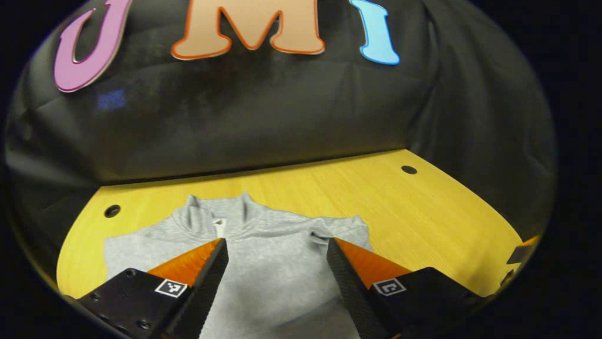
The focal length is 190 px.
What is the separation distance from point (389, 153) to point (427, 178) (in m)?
0.187

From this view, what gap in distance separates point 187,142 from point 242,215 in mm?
234

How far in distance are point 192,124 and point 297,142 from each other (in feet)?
0.848

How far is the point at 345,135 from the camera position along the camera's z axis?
1.692 ft

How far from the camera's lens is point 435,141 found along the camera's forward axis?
582 mm

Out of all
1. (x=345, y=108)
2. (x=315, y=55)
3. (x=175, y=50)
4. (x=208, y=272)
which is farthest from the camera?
(x=345, y=108)

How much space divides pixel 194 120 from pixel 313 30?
37.0cm

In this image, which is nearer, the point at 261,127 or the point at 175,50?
the point at 175,50

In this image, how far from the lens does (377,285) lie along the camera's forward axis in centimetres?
7.3

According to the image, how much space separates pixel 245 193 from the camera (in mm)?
378

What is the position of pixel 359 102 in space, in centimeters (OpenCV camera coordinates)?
(16.8, -20.7, 47.4)

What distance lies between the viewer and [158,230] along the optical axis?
10.24 inches

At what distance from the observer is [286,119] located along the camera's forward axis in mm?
422

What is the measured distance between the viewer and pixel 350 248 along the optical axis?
13.0 centimetres

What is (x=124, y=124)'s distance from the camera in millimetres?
265

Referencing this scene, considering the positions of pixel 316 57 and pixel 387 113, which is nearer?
pixel 316 57

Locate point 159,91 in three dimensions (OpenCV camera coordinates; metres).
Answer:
(-0.284, -0.182, 0.272)

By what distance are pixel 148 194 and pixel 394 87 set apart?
2.554 ft

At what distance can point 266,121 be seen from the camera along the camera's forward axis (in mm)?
409

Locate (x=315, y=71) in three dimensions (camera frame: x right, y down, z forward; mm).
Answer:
(41, -260, 387)

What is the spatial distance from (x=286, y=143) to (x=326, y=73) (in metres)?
0.224

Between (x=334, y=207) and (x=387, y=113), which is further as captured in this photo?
(x=387, y=113)

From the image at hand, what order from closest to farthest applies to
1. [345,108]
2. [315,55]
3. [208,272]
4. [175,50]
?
[208,272]
[175,50]
[315,55]
[345,108]
